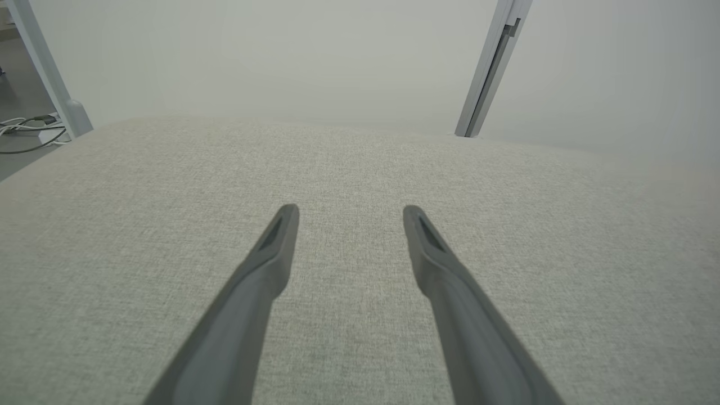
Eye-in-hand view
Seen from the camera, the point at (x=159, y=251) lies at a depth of 18.2 cm.
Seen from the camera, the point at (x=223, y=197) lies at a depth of 22.9 cm.
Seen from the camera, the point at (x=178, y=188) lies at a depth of 23.6 cm.
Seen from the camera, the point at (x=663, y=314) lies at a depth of 17.4 cm.
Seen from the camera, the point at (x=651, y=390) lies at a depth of 14.0 cm.
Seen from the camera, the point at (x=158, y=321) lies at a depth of 14.8 cm.
